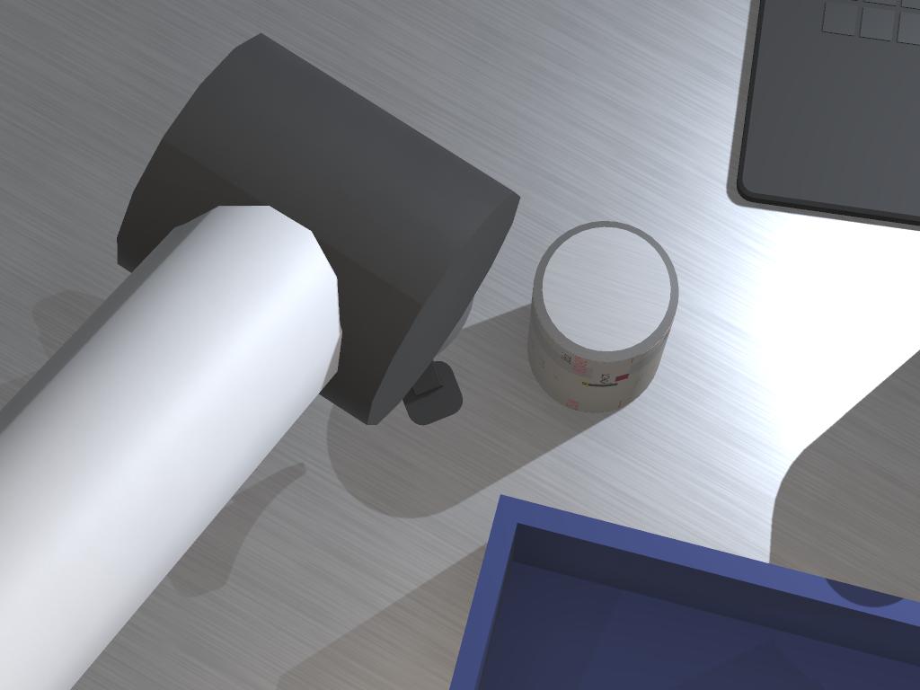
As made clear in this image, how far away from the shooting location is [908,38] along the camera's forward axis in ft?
4.408

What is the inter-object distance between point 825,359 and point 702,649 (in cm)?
15.7

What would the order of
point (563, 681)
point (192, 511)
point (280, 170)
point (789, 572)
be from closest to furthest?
point (192, 511) < point (280, 170) < point (789, 572) < point (563, 681)

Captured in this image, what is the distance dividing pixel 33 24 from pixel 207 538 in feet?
0.923

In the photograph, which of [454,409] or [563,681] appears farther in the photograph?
[563,681]

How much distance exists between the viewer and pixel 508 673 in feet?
4.206

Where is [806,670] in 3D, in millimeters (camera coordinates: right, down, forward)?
(167, 157, 1282)

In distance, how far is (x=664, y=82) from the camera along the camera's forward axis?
135.2cm

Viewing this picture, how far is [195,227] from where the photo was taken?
3.073ft

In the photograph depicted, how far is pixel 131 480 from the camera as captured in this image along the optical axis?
0.861 meters

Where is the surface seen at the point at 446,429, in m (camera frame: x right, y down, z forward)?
(-0.007, 0.041, 1.312)

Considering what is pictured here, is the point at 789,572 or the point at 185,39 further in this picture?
the point at 185,39

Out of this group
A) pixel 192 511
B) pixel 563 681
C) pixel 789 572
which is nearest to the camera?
pixel 192 511

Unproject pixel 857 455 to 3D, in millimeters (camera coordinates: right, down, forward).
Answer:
(195, 55, 1309)

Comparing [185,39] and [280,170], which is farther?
[185,39]

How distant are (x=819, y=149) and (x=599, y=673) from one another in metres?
0.284

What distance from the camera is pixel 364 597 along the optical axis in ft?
4.243

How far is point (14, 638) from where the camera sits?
0.819m

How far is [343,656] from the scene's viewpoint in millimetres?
1287

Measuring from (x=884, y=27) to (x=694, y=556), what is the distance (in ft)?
1.064

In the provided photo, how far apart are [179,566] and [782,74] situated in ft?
1.274

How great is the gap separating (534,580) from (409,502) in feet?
0.237

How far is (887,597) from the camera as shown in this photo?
3.847 feet
